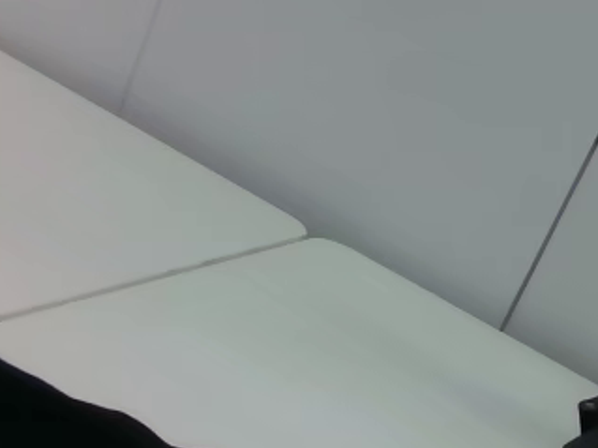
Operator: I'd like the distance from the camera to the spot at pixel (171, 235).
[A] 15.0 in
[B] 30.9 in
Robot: [B]
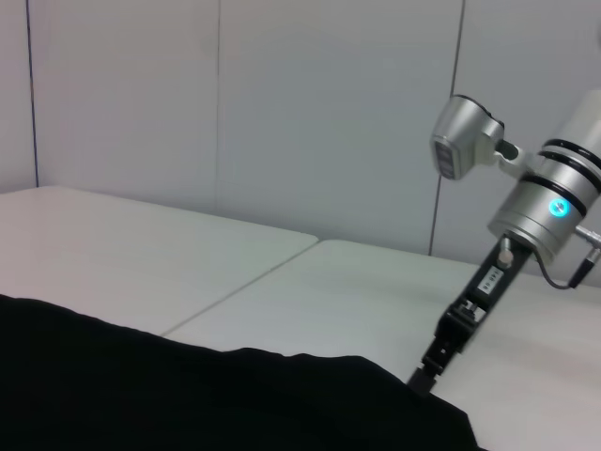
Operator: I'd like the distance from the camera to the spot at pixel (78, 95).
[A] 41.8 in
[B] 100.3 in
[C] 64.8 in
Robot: [A]
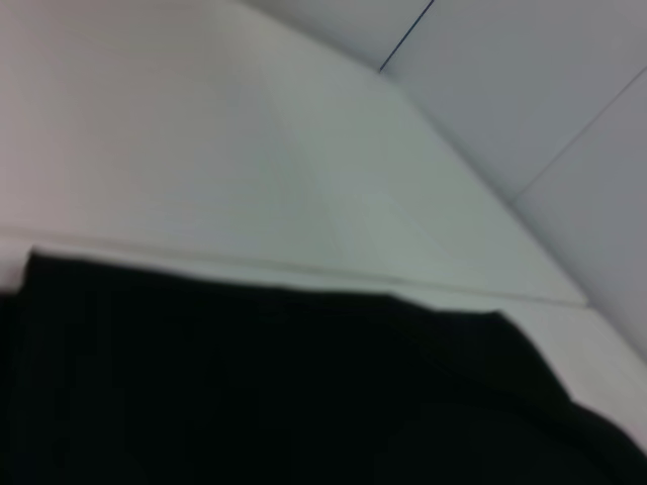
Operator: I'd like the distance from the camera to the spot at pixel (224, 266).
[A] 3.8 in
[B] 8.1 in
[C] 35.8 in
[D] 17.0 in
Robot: [D]
